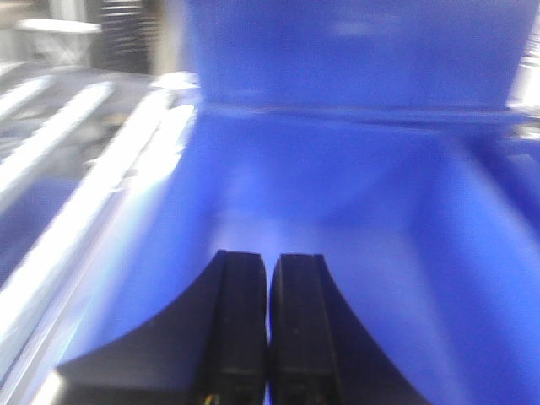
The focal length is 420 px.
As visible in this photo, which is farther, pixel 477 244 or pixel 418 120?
pixel 418 120

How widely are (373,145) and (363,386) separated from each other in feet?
1.730

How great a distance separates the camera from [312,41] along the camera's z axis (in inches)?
21.01

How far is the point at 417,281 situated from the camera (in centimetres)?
54.3

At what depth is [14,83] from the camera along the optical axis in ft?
3.195

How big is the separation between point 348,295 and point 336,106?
25.4 centimetres

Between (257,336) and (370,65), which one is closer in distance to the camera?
(257,336)

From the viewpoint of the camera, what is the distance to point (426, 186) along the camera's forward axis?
0.582 m

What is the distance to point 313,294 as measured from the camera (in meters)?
0.097

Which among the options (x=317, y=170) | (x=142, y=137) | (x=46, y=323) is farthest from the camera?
(x=142, y=137)

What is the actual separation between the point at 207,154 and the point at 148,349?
0.501 metres

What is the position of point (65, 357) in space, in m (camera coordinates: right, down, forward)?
(-0.109, 0.097, 0.234)

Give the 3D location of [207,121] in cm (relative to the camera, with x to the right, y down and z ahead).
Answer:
(-7.1, -8.4, 55.8)

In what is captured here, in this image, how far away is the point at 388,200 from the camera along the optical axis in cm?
60.6

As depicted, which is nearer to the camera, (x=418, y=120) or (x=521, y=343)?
(x=521, y=343)

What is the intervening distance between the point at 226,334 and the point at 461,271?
44.7 centimetres

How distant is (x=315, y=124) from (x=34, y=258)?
398 millimetres

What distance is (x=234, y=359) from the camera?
78mm

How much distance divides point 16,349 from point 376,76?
0.534 meters

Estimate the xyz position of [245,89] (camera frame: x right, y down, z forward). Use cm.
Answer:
(-2.1, -13.2, 57.7)

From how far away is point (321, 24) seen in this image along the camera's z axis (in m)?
0.520

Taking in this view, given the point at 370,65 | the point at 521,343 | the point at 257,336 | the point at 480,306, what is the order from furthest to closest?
the point at 370,65
the point at 480,306
the point at 521,343
the point at 257,336

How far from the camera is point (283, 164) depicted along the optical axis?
0.589 meters
